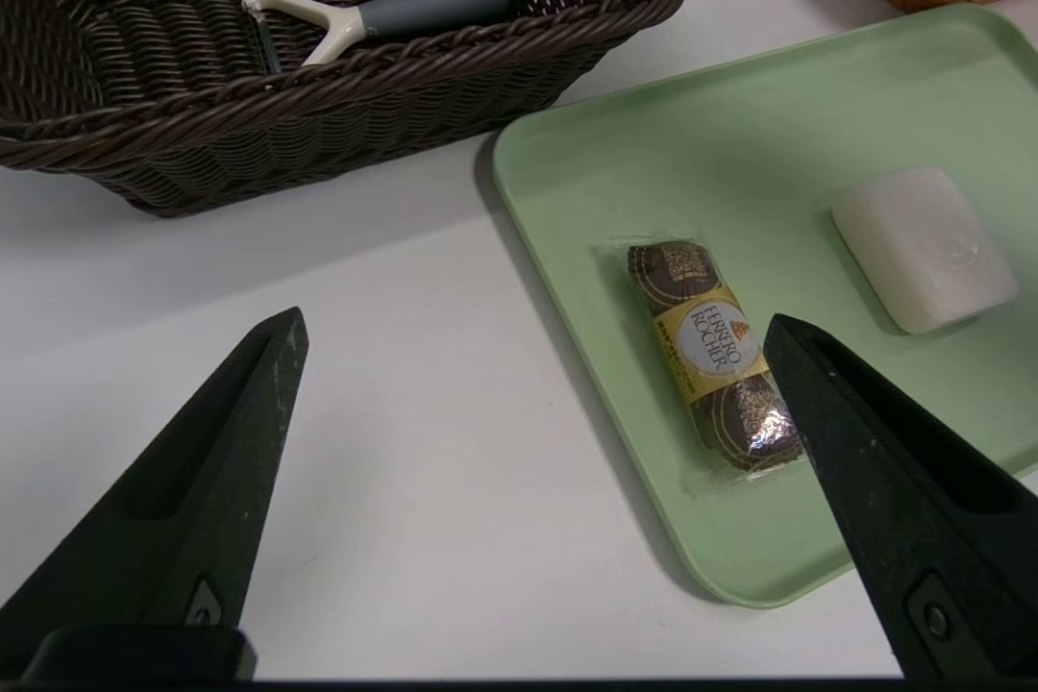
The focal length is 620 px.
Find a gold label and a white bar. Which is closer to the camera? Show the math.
Gold label: at (711, 352), depth ~ 27.4 cm
White bar: at (926, 248), depth ~ 31.4 cm
Compare the depths: 27.4 < 31.4
Answer: gold label
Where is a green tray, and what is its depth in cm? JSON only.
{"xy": [735, 126], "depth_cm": 36.7}
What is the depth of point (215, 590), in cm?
8.0
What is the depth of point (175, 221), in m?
0.305
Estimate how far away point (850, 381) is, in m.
0.098
